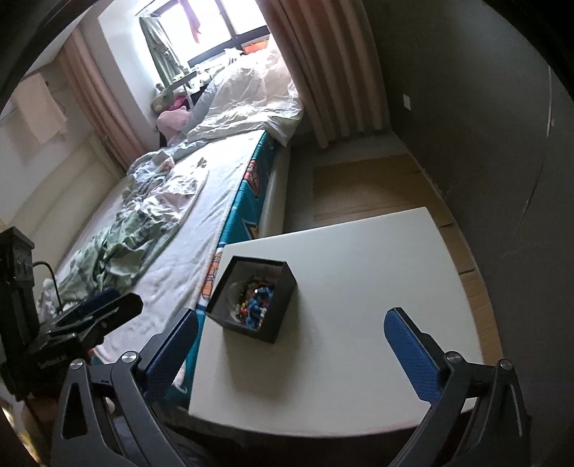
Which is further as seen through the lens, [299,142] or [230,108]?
[299,142]

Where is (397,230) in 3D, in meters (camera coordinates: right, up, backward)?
(0.194, 0.031, -0.364)

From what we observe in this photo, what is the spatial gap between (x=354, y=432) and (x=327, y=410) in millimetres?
49

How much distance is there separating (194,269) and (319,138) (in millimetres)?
1281

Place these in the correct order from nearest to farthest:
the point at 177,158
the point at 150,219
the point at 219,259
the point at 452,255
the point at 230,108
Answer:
the point at 219,259
the point at 150,219
the point at 452,255
the point at 177,158
the point at 230,108

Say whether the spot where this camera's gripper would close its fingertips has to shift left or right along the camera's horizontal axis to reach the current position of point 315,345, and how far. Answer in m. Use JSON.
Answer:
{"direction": "right", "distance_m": 0.035}

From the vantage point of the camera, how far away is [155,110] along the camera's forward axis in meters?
1.55

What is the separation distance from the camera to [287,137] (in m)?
1.09

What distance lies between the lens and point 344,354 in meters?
0.27

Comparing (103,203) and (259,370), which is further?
(103,203)

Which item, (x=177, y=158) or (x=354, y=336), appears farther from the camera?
(x=177, y=158)

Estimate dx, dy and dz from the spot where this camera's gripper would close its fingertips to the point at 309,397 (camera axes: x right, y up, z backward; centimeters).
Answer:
(2.4, -16.0, -11.3)

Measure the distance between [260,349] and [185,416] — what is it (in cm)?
21.2

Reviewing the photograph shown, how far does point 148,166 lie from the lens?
3.197 feet

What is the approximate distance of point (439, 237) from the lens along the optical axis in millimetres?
320

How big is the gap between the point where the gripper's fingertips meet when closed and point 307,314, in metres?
0.21

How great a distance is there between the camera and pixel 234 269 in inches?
14.69

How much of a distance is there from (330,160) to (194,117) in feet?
3.65

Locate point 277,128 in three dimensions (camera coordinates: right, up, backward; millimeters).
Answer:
(-64, 620, -1035)

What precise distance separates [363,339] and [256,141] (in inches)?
35.26

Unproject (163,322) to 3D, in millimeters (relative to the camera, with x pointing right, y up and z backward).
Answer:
(-269, -159, -396)

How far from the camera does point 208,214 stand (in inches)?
23.70

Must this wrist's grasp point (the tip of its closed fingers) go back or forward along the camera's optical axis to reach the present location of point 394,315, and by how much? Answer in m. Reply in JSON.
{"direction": "back", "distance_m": 0.033}

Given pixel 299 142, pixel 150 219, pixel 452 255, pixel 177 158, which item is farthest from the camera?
pixel 299 142

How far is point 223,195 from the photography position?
2.126 feet

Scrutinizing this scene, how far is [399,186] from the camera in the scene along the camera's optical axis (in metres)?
1.06

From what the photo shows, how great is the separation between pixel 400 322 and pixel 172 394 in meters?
0.41
